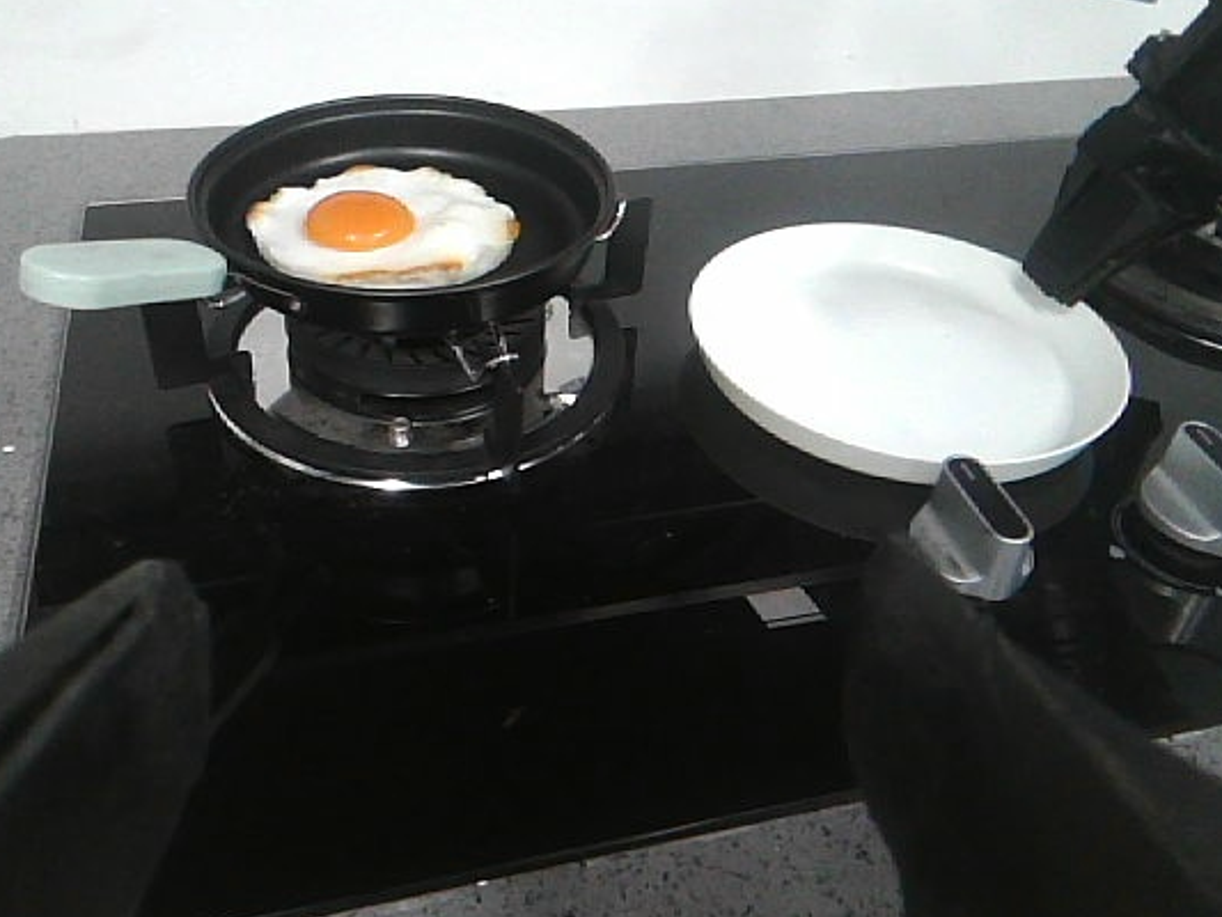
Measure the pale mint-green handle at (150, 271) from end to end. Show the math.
Actual span ≈ 6.0 cm
Endpoints: (19, 279), (225, 267)
Span in the image = √((225 - 19)² + (279 - 267)²) = 206 px
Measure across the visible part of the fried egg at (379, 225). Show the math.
Actual span ≈ 10.5 cm
Endpoints: (248, 221), (516, 231)
Span in the image = √((516 - 248)² + (231 - 221)²) = 268 px
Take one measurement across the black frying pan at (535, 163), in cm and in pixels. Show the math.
Actual span ≈ 15.8 cm
Endpoints: (193, 215), (617, 215)
Span in the image = 617 - 193 = 424 px
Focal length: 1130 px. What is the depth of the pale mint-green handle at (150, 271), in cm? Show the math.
Depth = focal length × actual span / span in the image = 1130 × 6.0 / 206 = 32.9 cm
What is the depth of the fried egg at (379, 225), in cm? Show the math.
Depth = focal length × actual span / span in the image = 1130 × 10.5 / 268 = 44.3 cm
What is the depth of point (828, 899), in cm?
31.2
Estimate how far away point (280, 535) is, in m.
0.406
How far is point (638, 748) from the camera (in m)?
0.341
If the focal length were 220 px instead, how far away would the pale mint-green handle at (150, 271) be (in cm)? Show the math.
Depth = focal length × actual span / span in the image = 220 × 6.0 / 206 = 6.4 cm
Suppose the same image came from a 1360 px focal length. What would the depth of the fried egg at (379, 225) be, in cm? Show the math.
Depth = focal length × actual span / span in the image = 1360 × 10.5 / 268 = 53.3 cm
